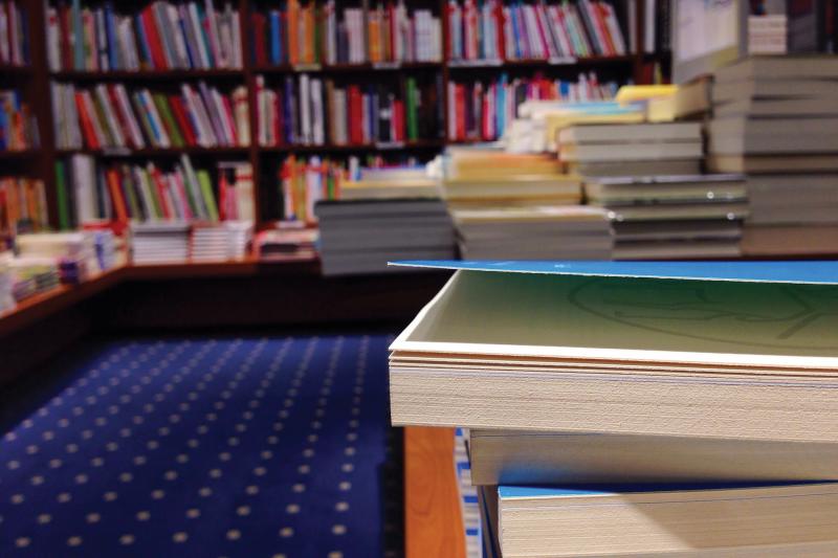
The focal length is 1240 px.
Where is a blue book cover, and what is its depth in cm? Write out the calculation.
Position in the image: (276, 38)
Opposite edges: (274, 9), (276, 63)
Span in pixels = √((276 - 274)² + (63 - 9)²) = 54 px
Physical span ≈ 18.6 cm
Distance from the camera = focal length · physical span / span in pixels = 1240 · 18.6 / 54 = 427.1 cm
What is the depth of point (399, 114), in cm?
438.1
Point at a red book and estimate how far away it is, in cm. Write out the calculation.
Position in the image: (153, 39)
Opposite edges: (146, 8), (160, 68)
Span in pixels = √((160 - 146)² + (68 - 8)²) = 62 px
Physical span ≈ 21.3 cm
Distance from the camera = focal length · physical span / span in pixels = 1240 · 21.3 / 62 = 426.0 cm
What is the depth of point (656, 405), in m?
1.739
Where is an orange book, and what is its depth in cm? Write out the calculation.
Position in the image: (86, 121)
Opposite edges: (76, 91), (94, 149)
Span in pixels = √((94 - 76)² + (149 - 91)²) = 61 px
Physical span ≈ 21.0 cm
Distance from the camera = focal length · physical span / span in pixels = 1240 · 21.0 / 61 = 426.9 cm
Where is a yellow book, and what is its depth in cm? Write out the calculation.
Position in the image: (643, 92)
Opposite edges: (614, 97), (677, 88)
Span in pixels = √((677 - 614)² + (97 - 88)²) = 64 px
Physical span ≈ 15.9 cm
Distance from the camera = focal length · physical span / span in pixels = 1240 · 15.9 / 64 = 308.1 cm
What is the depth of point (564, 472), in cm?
176.0
